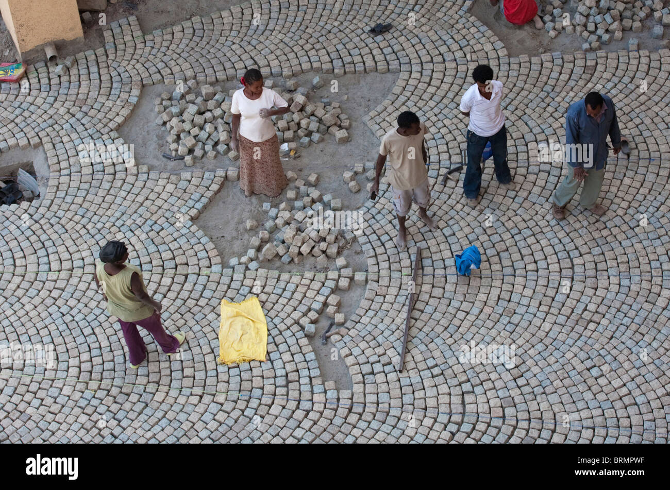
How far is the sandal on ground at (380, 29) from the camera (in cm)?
1085.2
